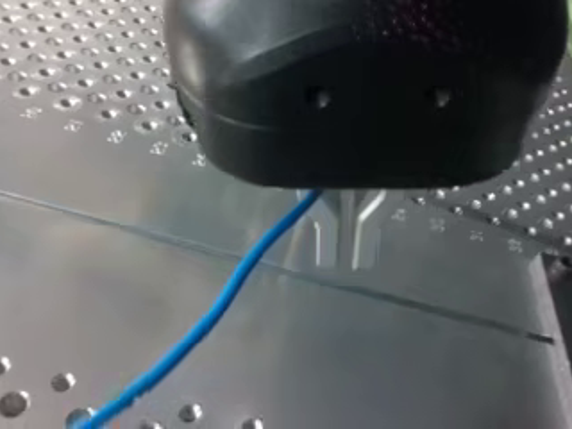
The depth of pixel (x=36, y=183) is twenty-three centimetres.
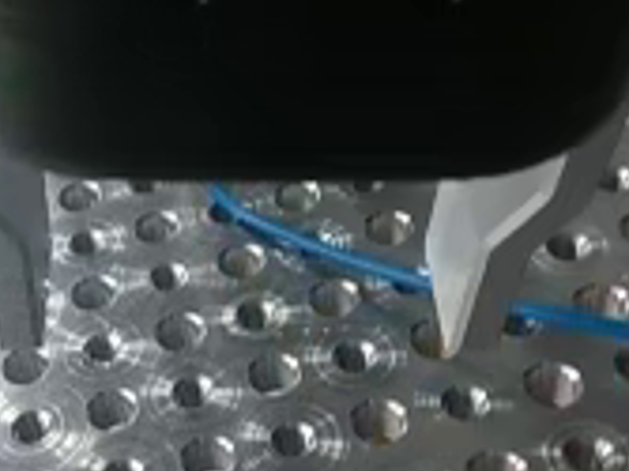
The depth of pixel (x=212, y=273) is twenty-one centimetres.
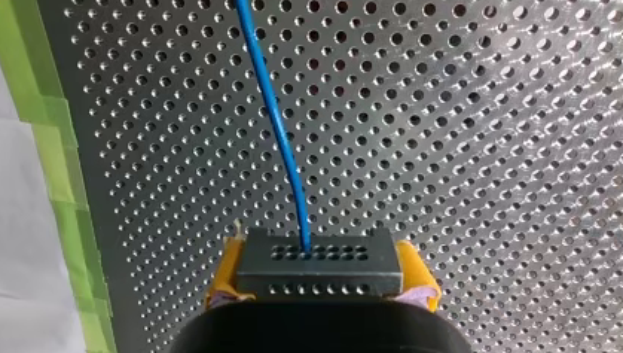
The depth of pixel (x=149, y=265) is forty-seven centimetres.
